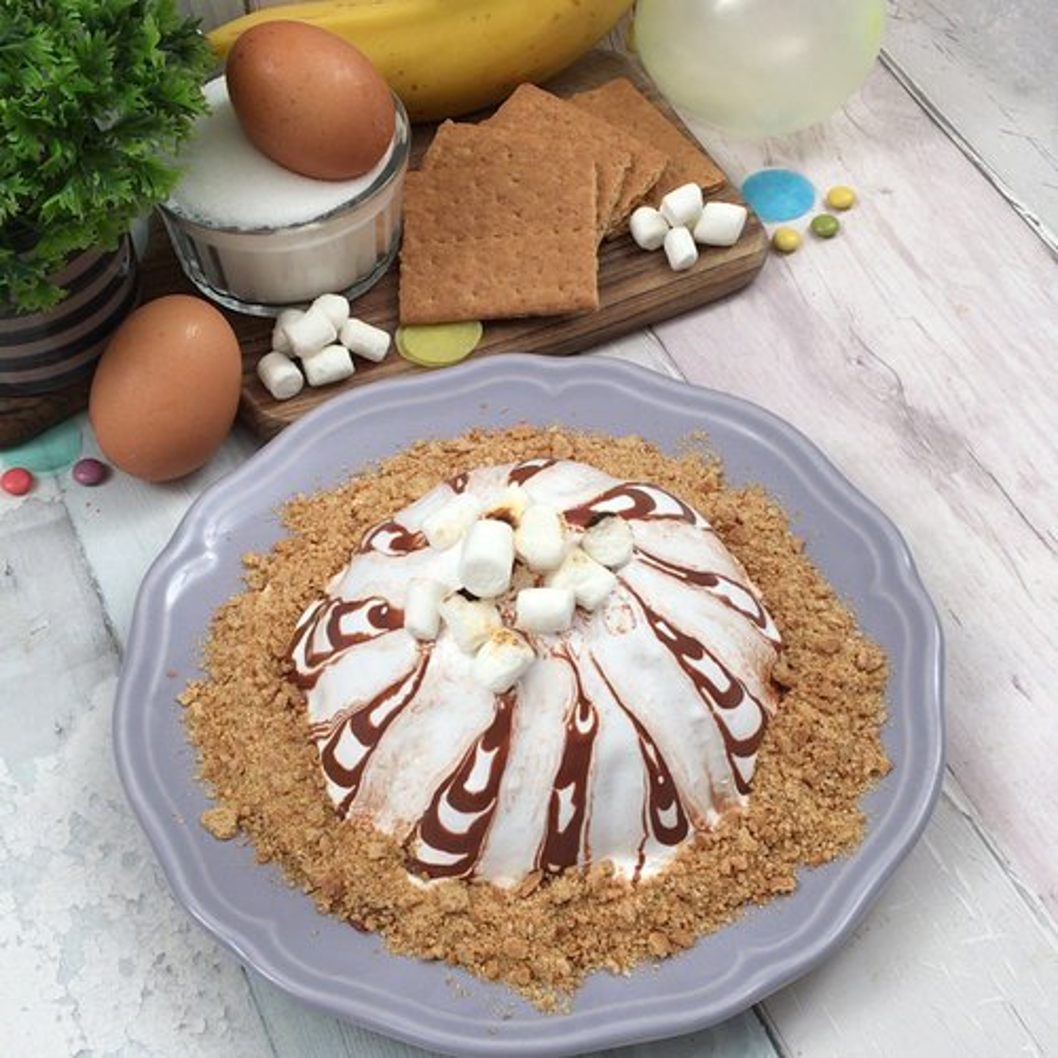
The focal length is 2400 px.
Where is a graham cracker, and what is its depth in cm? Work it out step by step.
Position in the image: (500, 233)
Edges: (400, 274), (593, 193)
Size in pixels = sqrt((593 - 400)^2 + (274 - 193)^2) = 209 px
Real size: about 7.4 cm
Depth = focal length * real size / size in pixels = 2400 * 7.4 / 209 = 85.0 cm
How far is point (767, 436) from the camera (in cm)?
77.9
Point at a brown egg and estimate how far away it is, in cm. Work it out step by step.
Position in the image: (166, 388)
Edges: (136, 475), (197, 299)
Size in pixels = sqrt((197 - 136)^2 + (475 - 299)^2) = 186 px
Real size: about 6.0 cm
Depth = focal length * real size / size in pixels = 2400 * 6.0 / 186 = 77.4 cm
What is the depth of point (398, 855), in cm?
70.1
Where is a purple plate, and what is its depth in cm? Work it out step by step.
Position in the image: (432, 984)
Edges: (115, 743), (940, 680)
Size in pixels = sqrt((940 - 115)^2 + (743 - 680)^2) = 827 px
Real size: about 25.0 cm
Depth = focal length * real size / size in pixels = 2400 * 25.0 / 827 = 72.6 cm
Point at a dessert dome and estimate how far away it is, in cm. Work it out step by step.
Position in the image: (540, 676)
Edges: (303, 688), (777, 654)
Size in pixels = sqrt((777 - 303)^2 + (688 - 654)^2) = 475 px
Real size: about 13.8 cm
Depth = focal length * real size / size in pixels = 2400 * 13.8 / 475 = 69.7 cm
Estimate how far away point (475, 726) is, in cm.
68.7
